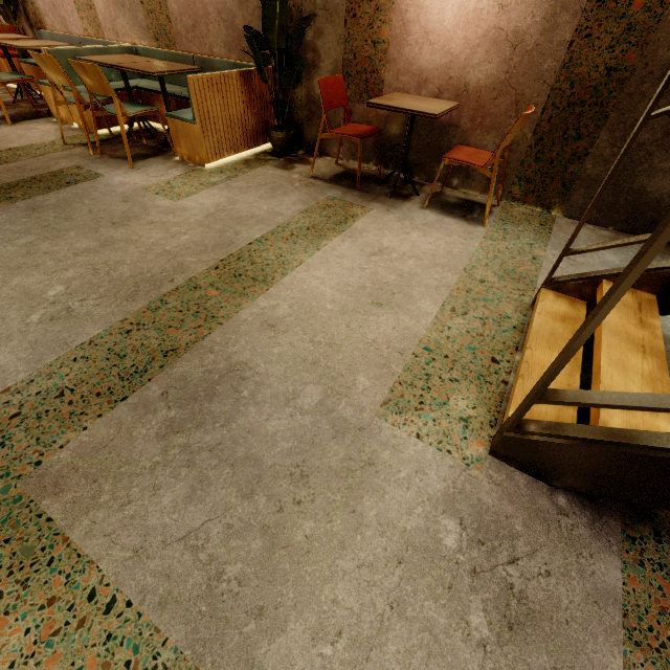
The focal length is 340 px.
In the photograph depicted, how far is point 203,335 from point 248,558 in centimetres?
113

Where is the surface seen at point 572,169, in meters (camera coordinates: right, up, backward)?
(2.13, 1.49, -3.00)

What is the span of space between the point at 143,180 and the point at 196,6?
2400mm

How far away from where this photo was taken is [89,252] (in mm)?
2371

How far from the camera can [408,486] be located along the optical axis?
133cm

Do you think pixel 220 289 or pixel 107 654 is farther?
pixel 220 289

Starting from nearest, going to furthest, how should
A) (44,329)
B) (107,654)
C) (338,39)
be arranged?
(107,654) → (44,329) → (338,39)

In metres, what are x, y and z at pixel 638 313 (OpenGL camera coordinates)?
(1.52, 0.11, -1.68)

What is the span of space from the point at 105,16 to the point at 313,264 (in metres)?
5.46

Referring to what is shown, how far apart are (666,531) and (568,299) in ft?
3.99

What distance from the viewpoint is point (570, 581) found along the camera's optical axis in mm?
1132

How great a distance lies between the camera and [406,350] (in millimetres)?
1861

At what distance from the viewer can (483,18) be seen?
2.74m

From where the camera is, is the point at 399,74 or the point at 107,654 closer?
the point at 107,654

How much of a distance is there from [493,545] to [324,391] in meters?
0.90

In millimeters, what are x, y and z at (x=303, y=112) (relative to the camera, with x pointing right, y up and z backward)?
(-381, 2652, -3994)

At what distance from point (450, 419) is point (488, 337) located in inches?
26.2

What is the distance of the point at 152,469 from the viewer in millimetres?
1321

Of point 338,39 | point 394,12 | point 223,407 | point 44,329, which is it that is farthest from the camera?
point 338,39

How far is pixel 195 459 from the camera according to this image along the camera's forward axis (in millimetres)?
1360

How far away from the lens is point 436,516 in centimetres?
125

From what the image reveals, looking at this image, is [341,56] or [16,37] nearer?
[341,56]

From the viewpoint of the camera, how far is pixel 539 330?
1795 mm
